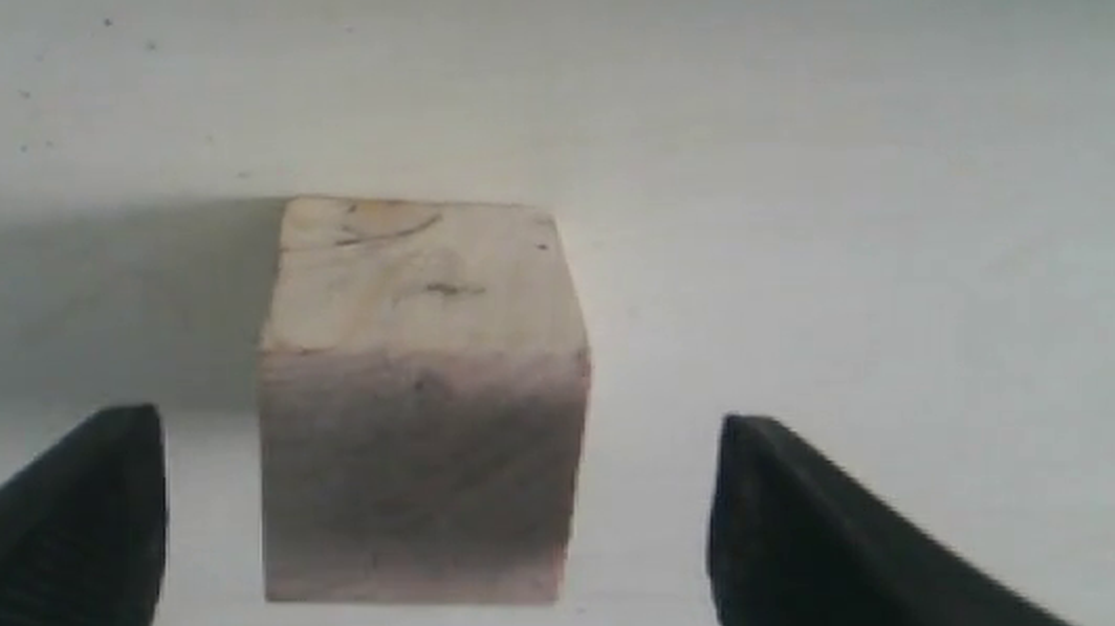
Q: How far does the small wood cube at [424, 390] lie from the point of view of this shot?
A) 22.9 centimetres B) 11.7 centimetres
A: B
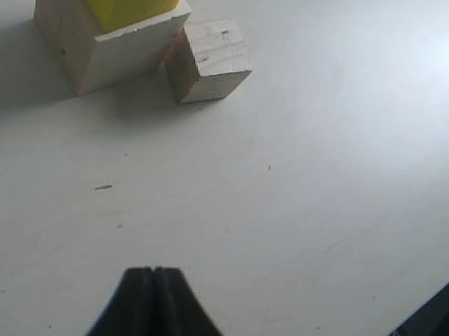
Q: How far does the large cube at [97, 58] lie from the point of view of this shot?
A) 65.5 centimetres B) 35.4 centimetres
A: B
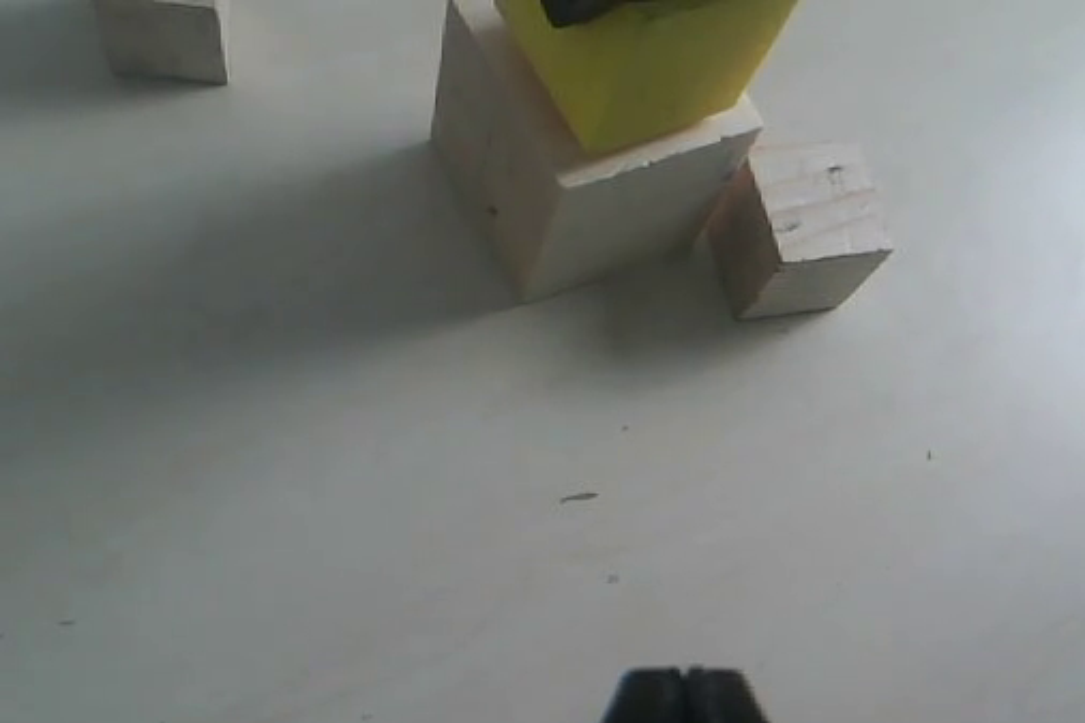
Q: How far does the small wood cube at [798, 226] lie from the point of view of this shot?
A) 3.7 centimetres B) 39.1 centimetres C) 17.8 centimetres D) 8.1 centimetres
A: B
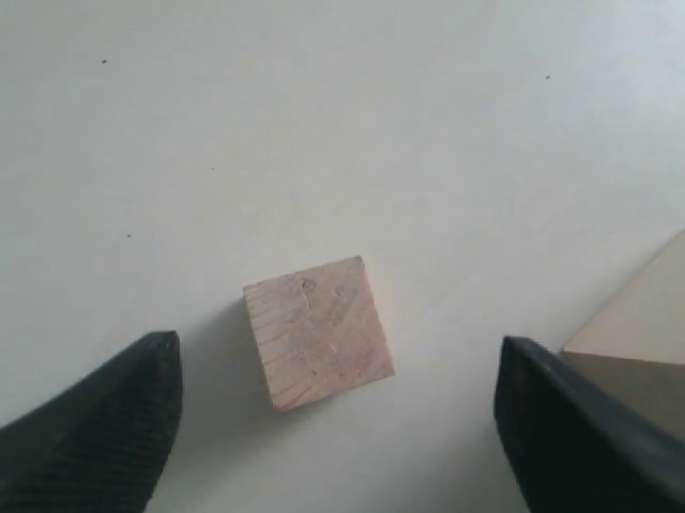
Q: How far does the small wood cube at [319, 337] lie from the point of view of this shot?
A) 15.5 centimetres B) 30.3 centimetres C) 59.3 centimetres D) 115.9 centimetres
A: A
